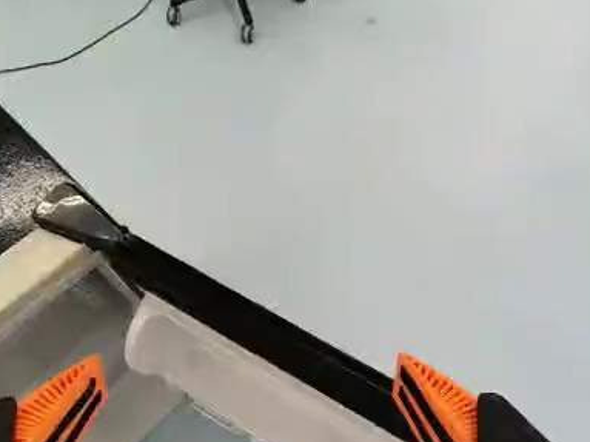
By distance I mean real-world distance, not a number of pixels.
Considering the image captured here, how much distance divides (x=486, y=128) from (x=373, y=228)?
0.641m

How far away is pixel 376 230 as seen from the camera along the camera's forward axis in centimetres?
130.6

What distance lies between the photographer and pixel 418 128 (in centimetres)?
156.3

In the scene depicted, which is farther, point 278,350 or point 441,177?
point 441,177

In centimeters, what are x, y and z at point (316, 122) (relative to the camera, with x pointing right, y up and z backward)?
(7.7, 37.8, -156.1)

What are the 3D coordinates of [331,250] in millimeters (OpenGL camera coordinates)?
(120, -102, -1251)

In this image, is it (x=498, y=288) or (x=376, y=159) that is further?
(x=376, y=159)

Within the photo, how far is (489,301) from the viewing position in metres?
1.187

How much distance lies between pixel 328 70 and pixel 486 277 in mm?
1055

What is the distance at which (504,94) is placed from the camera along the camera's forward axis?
1681mm

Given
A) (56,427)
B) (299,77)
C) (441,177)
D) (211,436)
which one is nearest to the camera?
(56,427)

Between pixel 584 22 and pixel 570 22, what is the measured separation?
0.217 ft

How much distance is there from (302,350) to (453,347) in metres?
0.970

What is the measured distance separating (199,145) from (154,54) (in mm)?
598

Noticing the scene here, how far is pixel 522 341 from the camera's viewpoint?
3.693 feet

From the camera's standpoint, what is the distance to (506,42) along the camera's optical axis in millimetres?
1848

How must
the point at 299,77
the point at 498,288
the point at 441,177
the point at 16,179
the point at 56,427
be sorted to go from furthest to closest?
the point at 299,77 → the point at 441,177 → the point at 498,288 → the point at 16,179 → the point at 56,427

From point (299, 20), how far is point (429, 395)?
2.001m

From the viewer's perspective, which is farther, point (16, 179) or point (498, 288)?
point (498, 288)

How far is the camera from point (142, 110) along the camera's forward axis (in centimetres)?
155.6

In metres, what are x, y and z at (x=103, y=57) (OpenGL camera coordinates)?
(-0.877, 0.743, -1.721)

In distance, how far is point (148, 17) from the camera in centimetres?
188.5

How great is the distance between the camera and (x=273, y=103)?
63.28 inches
